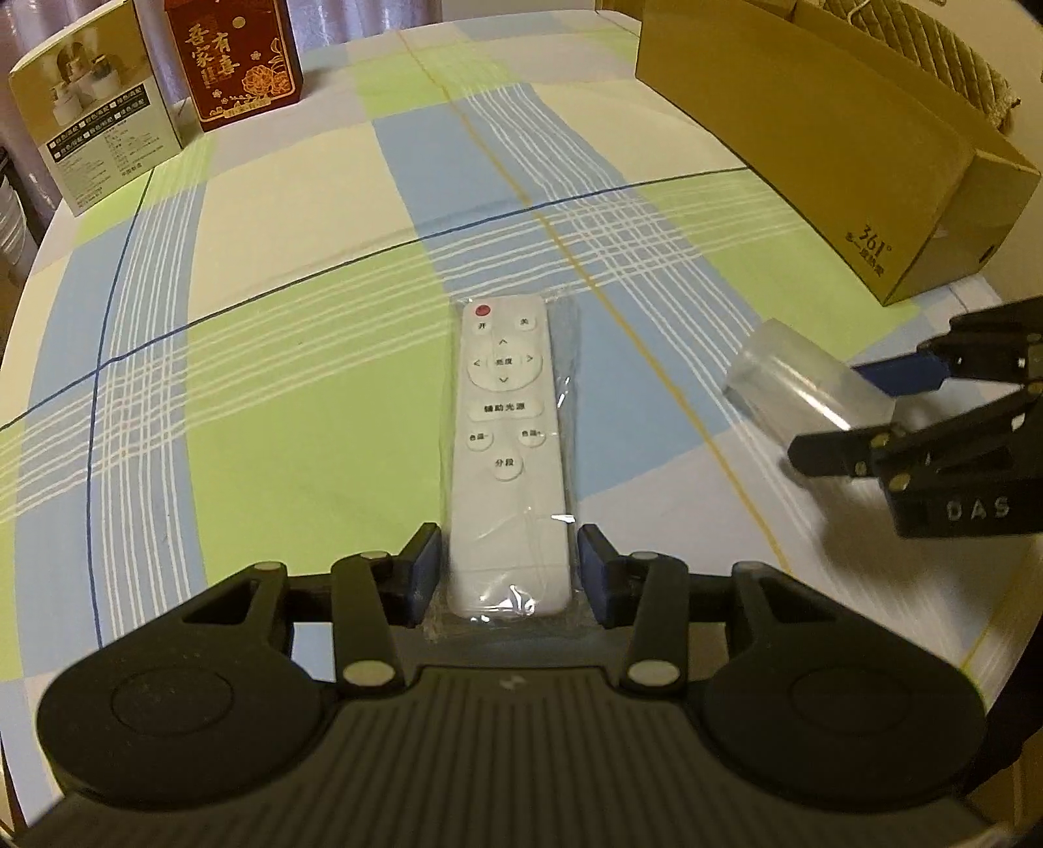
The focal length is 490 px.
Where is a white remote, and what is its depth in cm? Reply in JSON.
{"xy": [508, 531], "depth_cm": 15.1}
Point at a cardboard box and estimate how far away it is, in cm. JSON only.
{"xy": [892, 166], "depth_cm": 19.2}
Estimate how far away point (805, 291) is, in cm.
24.8
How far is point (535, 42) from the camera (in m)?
0.436
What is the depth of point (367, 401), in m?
0.207
